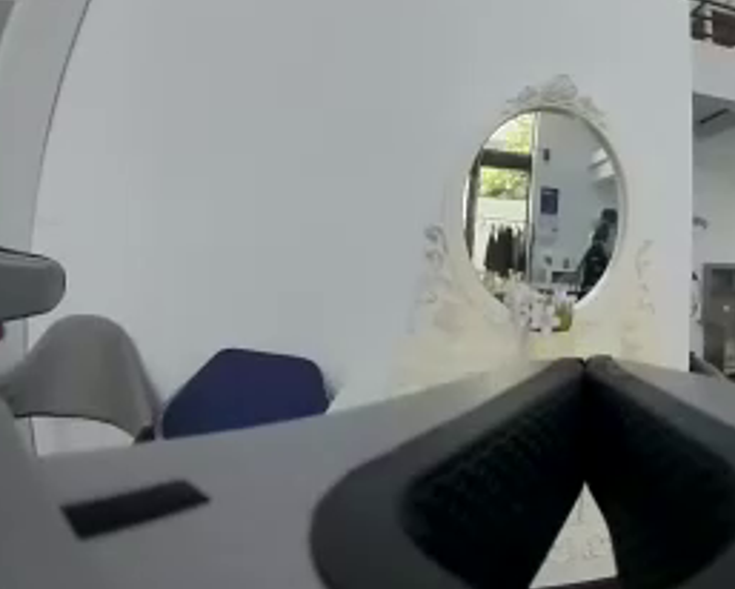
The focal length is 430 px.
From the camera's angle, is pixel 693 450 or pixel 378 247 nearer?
pixel 693 450

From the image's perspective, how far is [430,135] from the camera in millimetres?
1083

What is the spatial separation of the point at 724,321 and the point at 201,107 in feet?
14.55

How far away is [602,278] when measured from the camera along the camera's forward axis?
3.513ft

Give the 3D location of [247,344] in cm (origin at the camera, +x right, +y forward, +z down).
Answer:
(-30.4, 123.6, 13.0)

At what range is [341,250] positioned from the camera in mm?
1160

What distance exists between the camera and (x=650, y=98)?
98.6 centimetres

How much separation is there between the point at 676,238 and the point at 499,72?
0.72 meters

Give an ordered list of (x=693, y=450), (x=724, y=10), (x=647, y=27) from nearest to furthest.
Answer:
(x=693, y=450), (x=647, y=27), (x=724, y=10)

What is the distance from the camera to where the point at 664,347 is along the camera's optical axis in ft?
3.50

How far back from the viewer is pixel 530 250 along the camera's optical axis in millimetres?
1092

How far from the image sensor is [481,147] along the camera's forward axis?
3.508 ft

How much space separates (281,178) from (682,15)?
1351 mm

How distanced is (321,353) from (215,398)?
0.29m

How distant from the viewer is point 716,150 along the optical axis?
3282 millimetres

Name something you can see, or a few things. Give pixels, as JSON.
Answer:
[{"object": "mirror", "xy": [541, 201]}]

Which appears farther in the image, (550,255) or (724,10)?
(724,10)

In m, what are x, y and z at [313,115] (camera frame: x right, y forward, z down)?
(-0.161, 1.119, -0.439)
